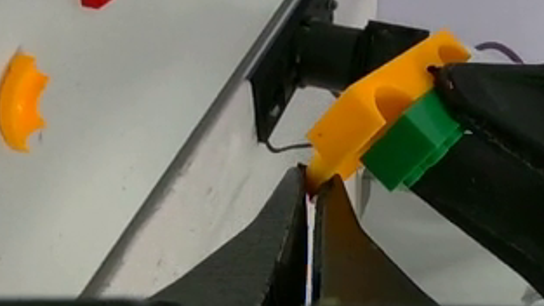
**Question:** To centre the green lego brick @ (x=421, y=136), which direction would be productive to pan, right or left?
**Answer:** Right.

**Question:** Using clock directions with 12 straight ahead, is the orange-yellow lego @ (x=379, y=98) nearer 9 o'clock or 3 o'clock for someone in front of the camera facing it?
**Answer:** 9 o'clock.

